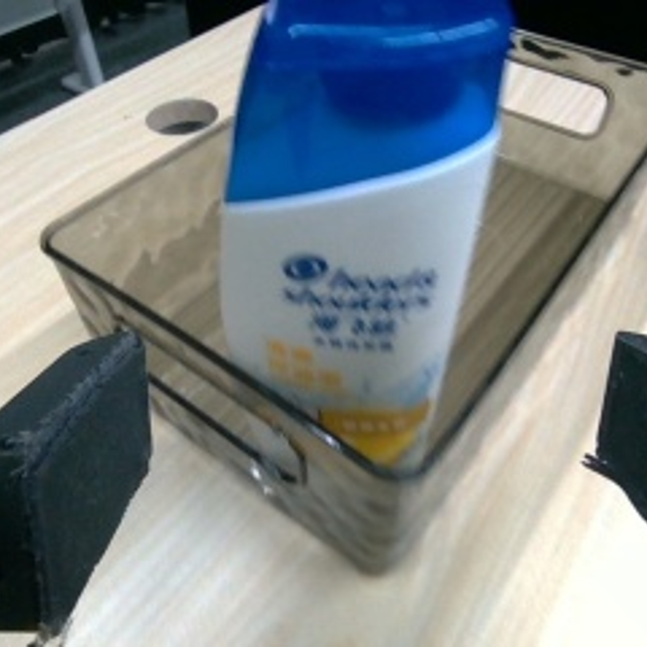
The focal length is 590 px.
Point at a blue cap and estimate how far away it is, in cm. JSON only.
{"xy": [373, 76], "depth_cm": 9.7}
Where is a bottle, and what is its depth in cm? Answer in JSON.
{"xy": [365, 136], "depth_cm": 10.3}
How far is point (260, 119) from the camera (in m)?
0.110
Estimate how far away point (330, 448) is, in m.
0.152
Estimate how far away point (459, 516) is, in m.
0.216
